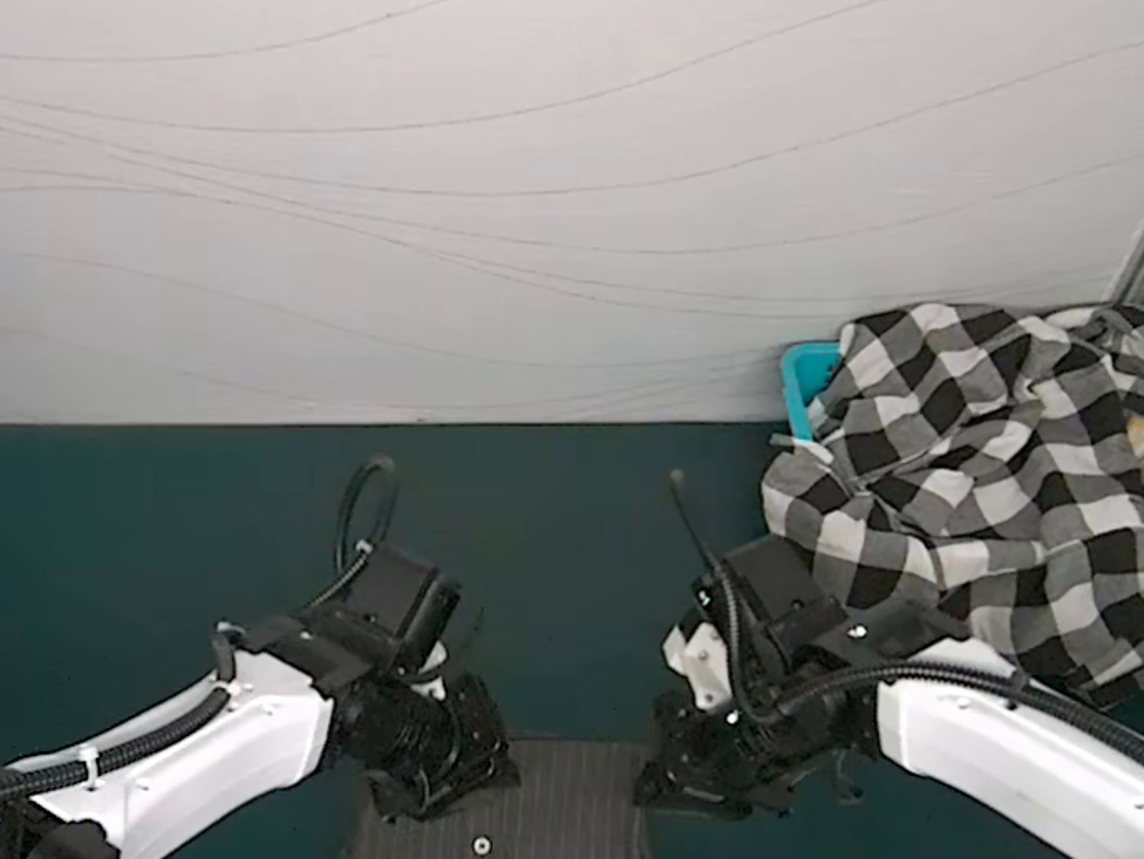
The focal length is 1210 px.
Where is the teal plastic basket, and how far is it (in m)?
(806, 367), 1.169 m
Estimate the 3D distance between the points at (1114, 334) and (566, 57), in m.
0.578
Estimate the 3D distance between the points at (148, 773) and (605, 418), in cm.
81.3
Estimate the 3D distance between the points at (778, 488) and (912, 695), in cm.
48.7
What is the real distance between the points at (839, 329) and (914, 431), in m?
0.157
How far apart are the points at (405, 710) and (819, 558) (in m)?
0.447
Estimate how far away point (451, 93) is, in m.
0.984
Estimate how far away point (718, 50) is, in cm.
97.4
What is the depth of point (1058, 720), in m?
0.561
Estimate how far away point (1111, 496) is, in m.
1.001
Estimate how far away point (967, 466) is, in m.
1.058
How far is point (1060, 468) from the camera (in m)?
1.037
